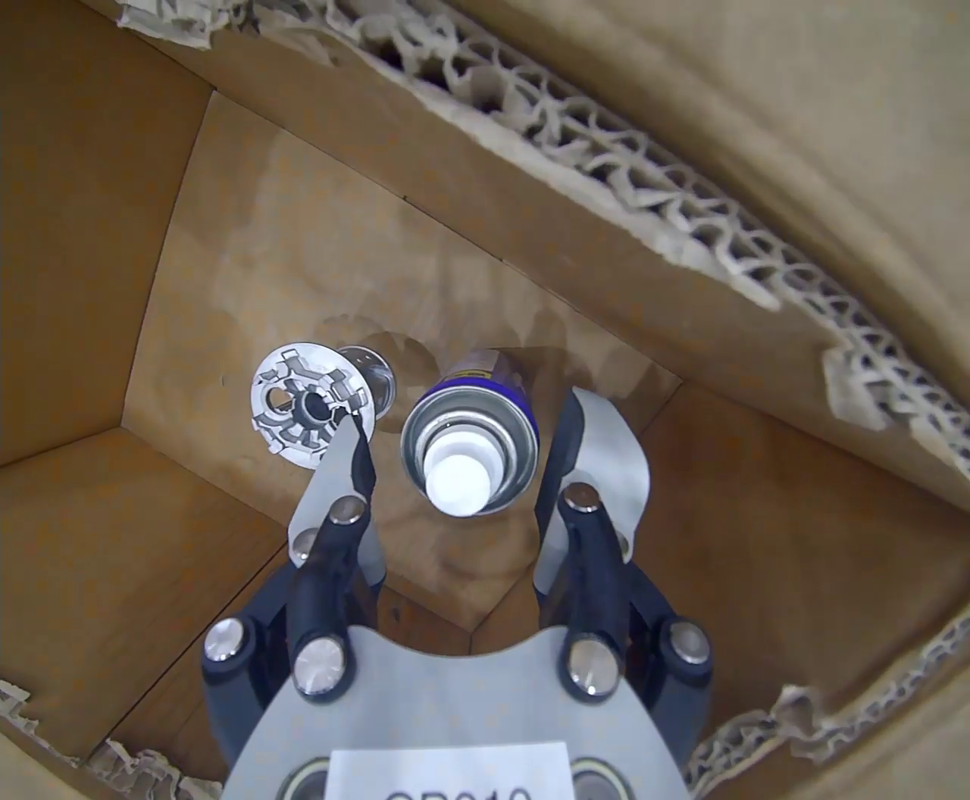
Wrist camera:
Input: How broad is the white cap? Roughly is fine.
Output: 20 mm
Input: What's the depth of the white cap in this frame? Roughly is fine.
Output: 89 mm
